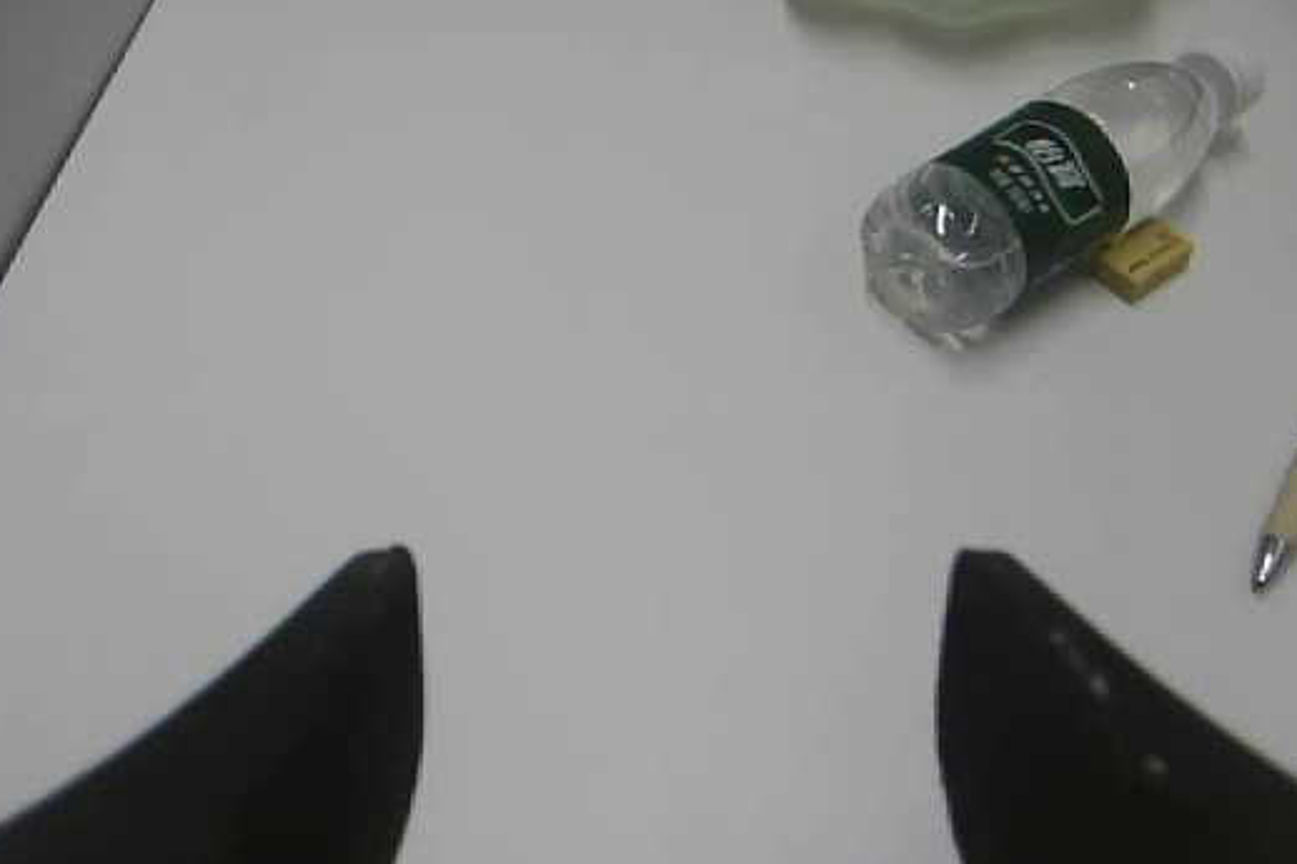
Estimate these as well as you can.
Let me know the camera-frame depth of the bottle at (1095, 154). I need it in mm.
Around 428 mm.
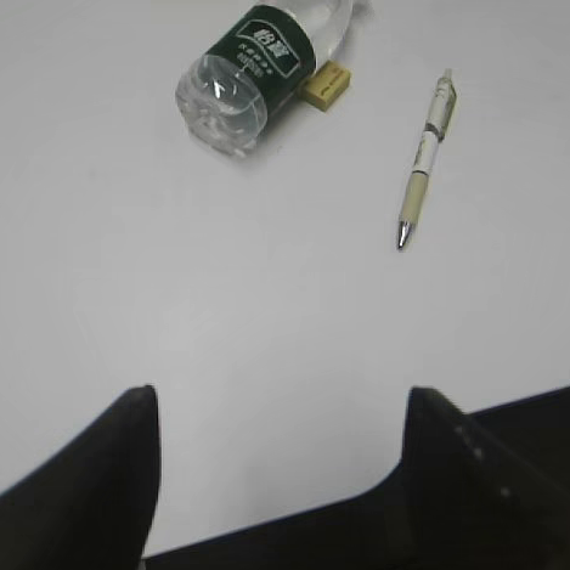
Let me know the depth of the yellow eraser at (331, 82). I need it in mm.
Around 412 mm.
